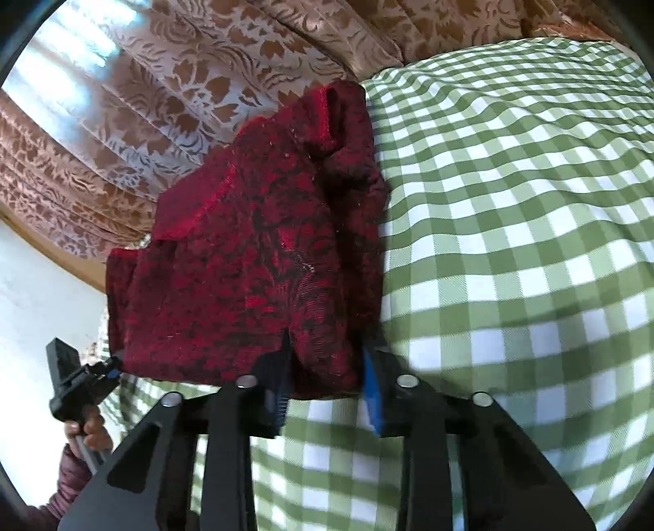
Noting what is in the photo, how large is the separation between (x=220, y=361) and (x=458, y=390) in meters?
0.133

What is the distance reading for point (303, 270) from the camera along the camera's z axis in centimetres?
11.4

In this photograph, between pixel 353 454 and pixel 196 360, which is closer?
pixel 353 454

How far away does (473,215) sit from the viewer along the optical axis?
126mm

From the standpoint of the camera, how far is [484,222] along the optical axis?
119mm

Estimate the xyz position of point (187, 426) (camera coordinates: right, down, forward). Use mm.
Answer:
(-45, 49, 61)

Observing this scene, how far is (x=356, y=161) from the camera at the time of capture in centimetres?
17.6

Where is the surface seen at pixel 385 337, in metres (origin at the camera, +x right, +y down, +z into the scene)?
(0.028, 0.031, 0.118)

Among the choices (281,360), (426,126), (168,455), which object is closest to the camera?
(168,455)

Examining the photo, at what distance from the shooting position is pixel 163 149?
409mm

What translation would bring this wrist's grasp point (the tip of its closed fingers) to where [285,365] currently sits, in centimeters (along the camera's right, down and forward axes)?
(-1.7, -0.1, -3.7)

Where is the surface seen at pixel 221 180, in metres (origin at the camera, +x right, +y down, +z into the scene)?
(-0.125, -0.108, 0.263)

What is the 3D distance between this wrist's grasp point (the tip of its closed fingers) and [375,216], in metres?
0.087

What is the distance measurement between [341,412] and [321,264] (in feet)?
0.239

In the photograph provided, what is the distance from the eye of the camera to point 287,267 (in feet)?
0.390

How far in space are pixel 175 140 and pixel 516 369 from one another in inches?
23.46

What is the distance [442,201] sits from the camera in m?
0.144

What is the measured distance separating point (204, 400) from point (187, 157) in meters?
0.553

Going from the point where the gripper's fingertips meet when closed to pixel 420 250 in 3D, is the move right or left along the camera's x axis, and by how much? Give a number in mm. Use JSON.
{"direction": "right", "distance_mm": 49}

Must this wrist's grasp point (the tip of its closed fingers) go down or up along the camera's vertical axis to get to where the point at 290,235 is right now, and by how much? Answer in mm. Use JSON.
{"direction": "up", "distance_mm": 55}

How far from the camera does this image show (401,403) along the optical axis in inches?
2.82

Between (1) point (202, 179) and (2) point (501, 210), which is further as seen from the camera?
(1) point (202, 179)

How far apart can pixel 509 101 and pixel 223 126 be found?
0.481 meters

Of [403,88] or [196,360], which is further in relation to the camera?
[403,88]

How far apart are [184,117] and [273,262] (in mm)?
493

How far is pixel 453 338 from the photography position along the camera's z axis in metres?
0.095

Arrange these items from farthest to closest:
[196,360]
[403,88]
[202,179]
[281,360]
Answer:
[202,179] → [403,88] → [196,360] → [281,360]
